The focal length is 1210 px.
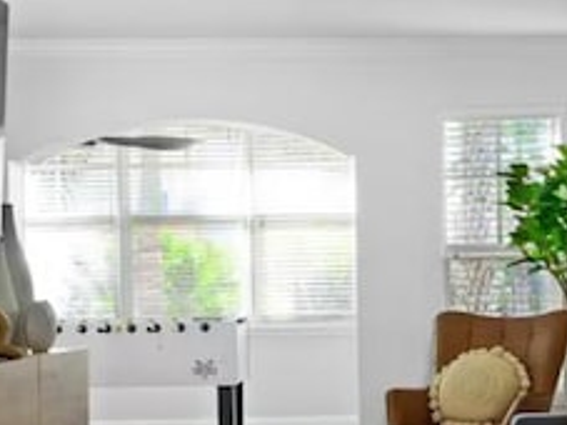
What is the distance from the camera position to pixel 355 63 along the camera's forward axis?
22.3 feet

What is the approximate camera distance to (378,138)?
6.77 metres

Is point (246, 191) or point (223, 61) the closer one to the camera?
point (223, 61)

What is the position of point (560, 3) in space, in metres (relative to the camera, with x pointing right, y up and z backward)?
(1.36, 1.02, -5.88)

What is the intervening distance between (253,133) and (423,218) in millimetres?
3078

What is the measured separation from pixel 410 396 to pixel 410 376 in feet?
2.78

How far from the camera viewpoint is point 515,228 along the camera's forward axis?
661 cm

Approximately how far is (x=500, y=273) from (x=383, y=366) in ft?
2.74

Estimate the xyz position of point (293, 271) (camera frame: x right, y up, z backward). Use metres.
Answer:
(0.08, -0.46, -9.43)

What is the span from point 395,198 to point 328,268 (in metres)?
2.75

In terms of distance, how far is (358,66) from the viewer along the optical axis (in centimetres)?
680

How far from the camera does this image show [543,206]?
5.97m

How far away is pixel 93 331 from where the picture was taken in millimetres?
7660

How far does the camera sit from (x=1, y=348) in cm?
357

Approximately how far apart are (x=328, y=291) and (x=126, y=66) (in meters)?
3.12

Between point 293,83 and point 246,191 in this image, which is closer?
point 293,83

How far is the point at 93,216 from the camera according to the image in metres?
9.48

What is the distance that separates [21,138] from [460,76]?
2464 millimetres

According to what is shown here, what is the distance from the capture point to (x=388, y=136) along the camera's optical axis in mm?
6760

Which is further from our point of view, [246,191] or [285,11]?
[246,191]

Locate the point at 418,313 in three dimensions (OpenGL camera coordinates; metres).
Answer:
(0.75, -0.56, -6.66)
